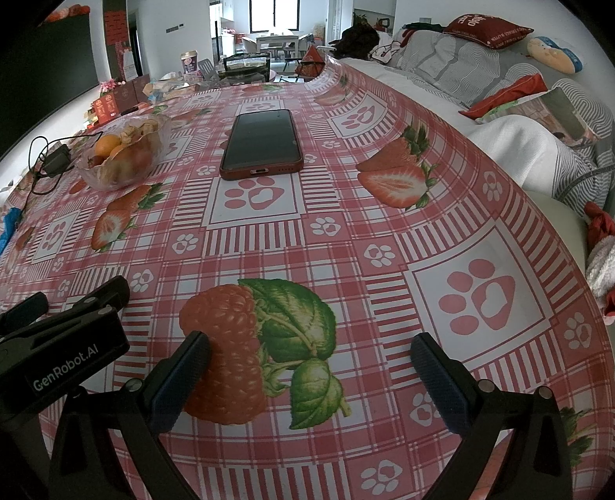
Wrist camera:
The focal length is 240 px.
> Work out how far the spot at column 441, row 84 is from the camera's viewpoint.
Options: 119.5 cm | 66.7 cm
119.5 cm
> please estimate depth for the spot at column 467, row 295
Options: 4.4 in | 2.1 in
4.4 in
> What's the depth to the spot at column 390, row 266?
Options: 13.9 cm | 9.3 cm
13.9 cm
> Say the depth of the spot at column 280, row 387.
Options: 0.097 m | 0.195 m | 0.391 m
0.097 m
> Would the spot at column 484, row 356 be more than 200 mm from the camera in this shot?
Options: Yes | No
No
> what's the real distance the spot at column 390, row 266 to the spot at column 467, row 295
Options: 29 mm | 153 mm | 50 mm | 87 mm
50 mm
